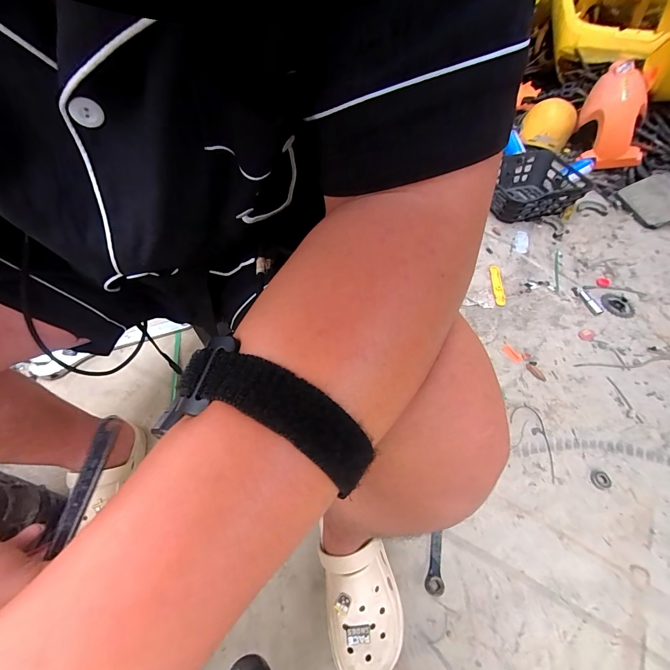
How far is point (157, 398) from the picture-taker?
0.737 meters

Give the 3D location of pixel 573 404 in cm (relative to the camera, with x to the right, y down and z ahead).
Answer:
(54.6, 16.0, 75.5)

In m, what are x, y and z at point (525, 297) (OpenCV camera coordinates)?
(0.531, -0.106, 0.919)

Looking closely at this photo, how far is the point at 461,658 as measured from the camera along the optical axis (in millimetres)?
511

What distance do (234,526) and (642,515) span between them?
2.834 ft

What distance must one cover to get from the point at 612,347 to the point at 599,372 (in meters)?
0.086

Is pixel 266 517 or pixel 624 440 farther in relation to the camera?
pixel 624 440

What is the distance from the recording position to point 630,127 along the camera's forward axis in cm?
109.1

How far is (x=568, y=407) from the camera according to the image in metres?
0.753

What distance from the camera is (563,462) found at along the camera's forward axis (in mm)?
681

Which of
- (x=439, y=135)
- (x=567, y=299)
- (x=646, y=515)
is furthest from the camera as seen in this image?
(x=567, y=299)

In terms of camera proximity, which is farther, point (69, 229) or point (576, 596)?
point (576, 596)

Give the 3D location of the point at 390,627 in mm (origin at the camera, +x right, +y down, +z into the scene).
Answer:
(83, 437, 491)

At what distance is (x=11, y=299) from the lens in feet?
1.044

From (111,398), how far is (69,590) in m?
0.762

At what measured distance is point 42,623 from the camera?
0.091 metres

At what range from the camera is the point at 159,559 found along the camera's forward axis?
0.097 metres

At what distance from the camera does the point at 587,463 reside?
68.5cm

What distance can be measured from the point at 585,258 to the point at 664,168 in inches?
19.92

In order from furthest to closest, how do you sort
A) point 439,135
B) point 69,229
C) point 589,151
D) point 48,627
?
point 589,151 → point 69,229 → point 439,135 → point 48,627

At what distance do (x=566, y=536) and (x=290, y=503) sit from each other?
0.729 metres

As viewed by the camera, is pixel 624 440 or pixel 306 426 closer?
pixel 306 426

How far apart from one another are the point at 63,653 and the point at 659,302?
49.33 inches
